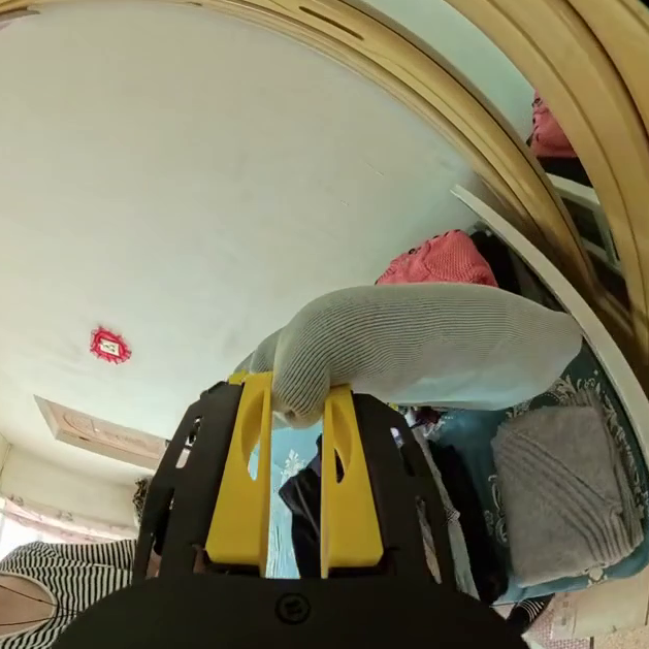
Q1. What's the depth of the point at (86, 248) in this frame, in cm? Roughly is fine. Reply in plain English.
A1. The distance from the camera to the point at (86, 248) is 85 cm.

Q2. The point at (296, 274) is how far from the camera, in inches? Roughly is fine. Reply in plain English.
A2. The point at (296, 274) is at a depth of 40 in.

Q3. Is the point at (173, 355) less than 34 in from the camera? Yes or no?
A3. No

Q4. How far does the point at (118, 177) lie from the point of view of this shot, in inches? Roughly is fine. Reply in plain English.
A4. The camera is separated from the point at (118, 177) by 28 in.

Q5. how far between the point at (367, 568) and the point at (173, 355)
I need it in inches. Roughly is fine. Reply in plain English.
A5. The distance from the point at (367, 568) to the point at (173, 355) is 55 in.

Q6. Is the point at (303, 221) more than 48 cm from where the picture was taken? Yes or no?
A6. Yes

